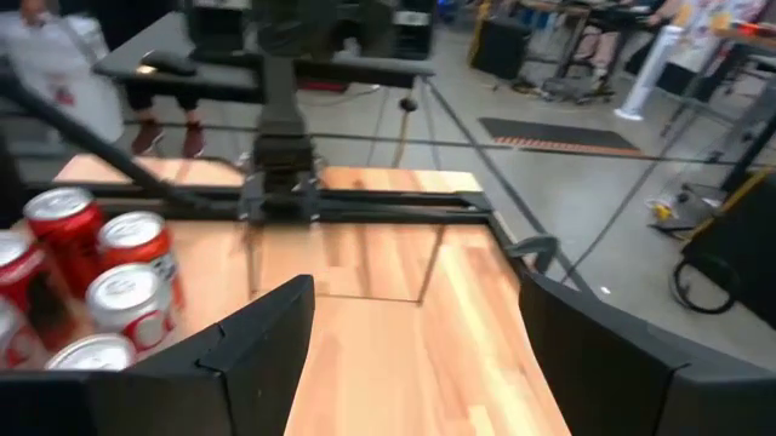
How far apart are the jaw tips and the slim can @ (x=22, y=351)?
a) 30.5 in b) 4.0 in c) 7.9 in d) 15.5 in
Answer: d) 15.5 in
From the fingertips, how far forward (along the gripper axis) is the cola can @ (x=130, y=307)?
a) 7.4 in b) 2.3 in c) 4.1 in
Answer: a) 7.4 in
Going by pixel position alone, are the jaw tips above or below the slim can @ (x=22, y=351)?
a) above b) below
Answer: a) above
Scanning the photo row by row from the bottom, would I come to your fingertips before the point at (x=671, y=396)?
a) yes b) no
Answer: b) no
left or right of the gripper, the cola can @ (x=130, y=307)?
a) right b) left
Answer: b) left
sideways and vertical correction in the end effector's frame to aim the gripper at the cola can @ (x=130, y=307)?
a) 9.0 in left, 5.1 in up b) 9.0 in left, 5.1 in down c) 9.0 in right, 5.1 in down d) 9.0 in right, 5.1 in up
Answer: b) 9.0 in left, 5.1 in down
